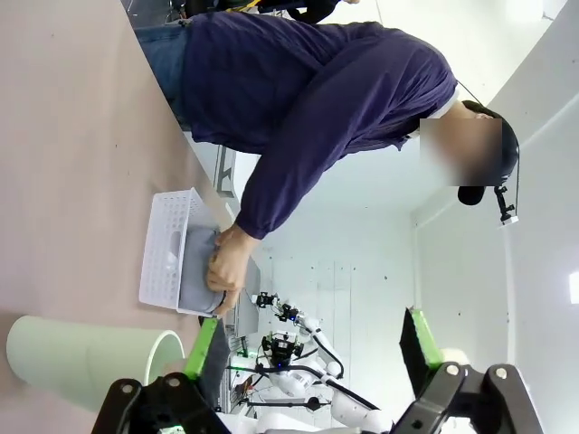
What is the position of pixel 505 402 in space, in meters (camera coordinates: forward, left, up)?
(0.072, -0.061, -0.049)

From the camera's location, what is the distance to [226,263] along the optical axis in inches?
24.32

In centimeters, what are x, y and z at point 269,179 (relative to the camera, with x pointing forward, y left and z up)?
(56.6, 4.7, 9.5)

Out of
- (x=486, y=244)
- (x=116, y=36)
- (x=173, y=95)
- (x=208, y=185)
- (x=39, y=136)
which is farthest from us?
(x=486, y=244)

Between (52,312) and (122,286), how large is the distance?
0.164 m

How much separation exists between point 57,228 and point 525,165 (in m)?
2.674

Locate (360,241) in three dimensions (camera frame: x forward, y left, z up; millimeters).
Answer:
(3864, -773, -99)

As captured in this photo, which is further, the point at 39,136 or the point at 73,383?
the point at 39,136

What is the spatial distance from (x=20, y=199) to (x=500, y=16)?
104.73 inches

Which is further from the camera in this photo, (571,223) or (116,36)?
(571,223)

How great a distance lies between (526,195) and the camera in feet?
6.499

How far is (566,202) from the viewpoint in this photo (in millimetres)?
1562

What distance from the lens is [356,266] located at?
148.28 inches

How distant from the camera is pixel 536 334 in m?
1.705

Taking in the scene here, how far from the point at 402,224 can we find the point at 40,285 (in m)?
4.003

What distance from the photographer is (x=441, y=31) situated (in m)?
1.880

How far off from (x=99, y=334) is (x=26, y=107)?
22.8cm

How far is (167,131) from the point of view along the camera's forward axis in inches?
24.00

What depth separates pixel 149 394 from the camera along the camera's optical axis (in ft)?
0.292

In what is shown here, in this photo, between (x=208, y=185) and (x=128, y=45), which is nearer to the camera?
(x=128, y=45)

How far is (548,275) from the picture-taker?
1.688 metres

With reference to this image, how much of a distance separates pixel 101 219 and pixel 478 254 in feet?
9.473

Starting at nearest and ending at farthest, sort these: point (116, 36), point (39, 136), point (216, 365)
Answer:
1. point (216, 365)
2. point (39, 136)
3. point (116, 36)
